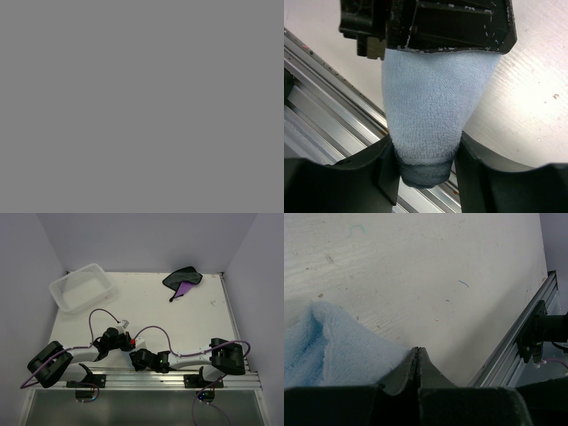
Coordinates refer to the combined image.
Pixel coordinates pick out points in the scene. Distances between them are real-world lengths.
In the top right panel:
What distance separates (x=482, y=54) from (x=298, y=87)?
21.1 cm

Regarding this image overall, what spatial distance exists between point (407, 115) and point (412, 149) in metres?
0.020

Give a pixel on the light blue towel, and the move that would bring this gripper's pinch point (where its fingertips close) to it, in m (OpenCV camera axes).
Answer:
[430, 102], offset (0.002, -0.022, -0.048)

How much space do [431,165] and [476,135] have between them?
0.075 meters

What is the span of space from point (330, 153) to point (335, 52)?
0.380 feet

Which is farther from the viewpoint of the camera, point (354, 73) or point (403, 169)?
point (354, 73)

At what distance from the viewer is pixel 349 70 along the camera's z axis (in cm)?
18.9

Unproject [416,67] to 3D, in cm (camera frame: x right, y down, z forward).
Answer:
(-0.8, -2.4, 10.2)

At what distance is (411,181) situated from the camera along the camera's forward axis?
11.4 cm

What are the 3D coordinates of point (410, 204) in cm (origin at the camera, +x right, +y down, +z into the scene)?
(-2.1, 10.5, 19.1)

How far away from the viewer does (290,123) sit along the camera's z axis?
21.1 cm

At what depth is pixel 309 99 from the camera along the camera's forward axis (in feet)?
0.664

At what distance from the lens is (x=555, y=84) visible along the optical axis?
0.148m

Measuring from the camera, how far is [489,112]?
0.163m

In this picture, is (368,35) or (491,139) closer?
(368,35)

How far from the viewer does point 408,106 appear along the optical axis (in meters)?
0.103

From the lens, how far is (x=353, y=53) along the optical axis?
7.31 inches

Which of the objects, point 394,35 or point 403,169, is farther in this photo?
point 403,169
